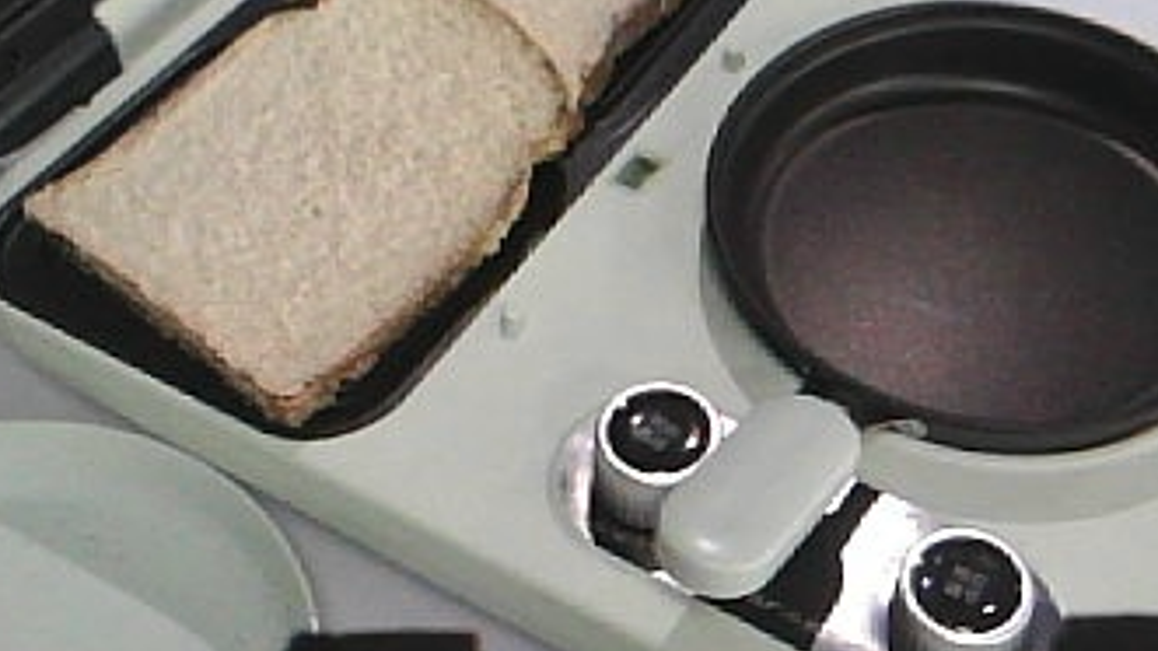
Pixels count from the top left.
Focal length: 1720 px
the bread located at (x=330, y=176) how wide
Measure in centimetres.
I'd say 13.6 cm.
